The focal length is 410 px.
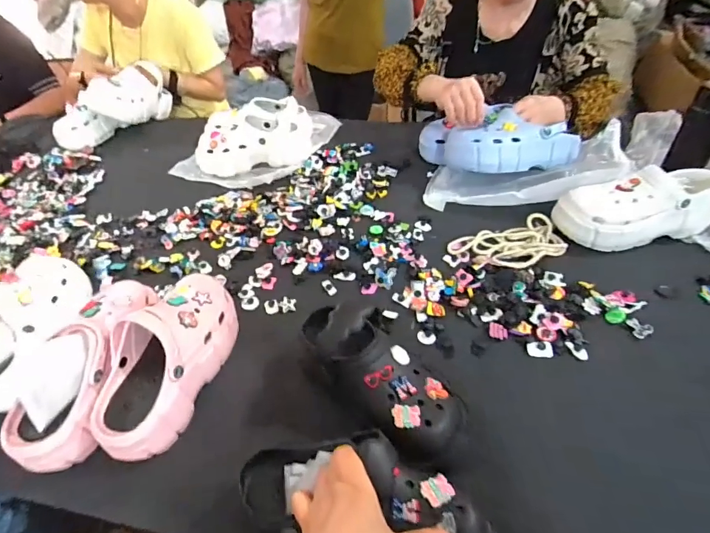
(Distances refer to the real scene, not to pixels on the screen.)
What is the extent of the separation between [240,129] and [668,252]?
831mm

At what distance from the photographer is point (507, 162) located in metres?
0.789

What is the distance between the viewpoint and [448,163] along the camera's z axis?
0.851 metres

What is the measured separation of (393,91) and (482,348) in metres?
0.640

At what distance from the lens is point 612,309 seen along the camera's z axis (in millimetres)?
601

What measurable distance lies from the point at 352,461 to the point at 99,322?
0.373m

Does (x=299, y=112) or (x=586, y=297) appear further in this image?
(x=299, y=112)

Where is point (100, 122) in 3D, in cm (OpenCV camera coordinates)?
(-69.2, -39.0, 109.6)

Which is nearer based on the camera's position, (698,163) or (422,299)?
(422,299)

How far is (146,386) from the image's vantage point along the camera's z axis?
492 mm

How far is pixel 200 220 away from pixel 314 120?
0.434m

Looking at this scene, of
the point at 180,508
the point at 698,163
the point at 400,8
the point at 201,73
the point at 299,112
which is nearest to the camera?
the point at 180,508

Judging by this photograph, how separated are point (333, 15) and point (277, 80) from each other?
3.934 feet

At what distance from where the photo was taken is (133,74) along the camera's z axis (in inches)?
42.23

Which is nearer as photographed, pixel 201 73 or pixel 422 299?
pixel 422 299

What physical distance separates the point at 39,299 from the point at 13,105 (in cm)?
140.6

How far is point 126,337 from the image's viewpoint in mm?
508

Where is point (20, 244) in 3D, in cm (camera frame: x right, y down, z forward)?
(-65.2, -4.3, 78.2)

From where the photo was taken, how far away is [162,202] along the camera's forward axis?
903 millimetres

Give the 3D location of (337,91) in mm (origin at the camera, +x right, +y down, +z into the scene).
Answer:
(-77, -757, 1780)

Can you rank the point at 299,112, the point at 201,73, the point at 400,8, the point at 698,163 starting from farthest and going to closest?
the point at 400,8 → the point at 201,73 → the point at 299,112 → the point at 698,163

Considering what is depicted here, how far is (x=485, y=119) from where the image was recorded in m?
0.817

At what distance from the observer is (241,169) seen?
0.927m
